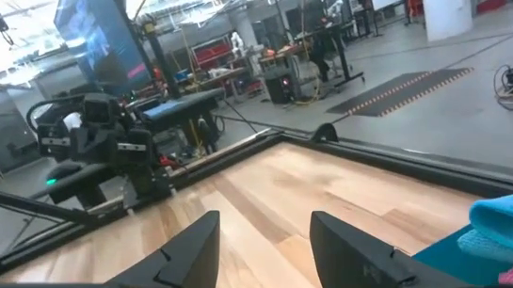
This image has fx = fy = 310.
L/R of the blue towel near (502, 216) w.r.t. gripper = right
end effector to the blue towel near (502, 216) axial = 5.3 cm
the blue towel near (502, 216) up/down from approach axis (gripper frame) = 2.8 cm down
